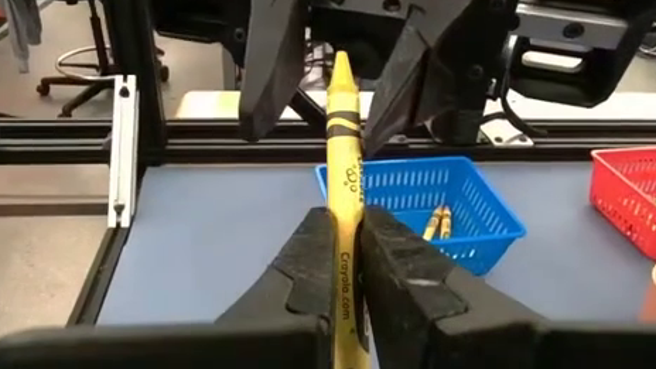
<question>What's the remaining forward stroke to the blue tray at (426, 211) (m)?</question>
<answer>0.319 metres ahead.</answer>
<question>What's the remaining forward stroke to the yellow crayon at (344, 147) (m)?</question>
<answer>0.008 metres ahead.</answer>
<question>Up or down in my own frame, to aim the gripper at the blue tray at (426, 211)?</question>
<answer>It's down.</answer>
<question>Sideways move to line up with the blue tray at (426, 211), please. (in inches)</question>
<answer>Probably 4.4 inches right.</answer>
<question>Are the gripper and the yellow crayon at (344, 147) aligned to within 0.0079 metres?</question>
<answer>No</answer>
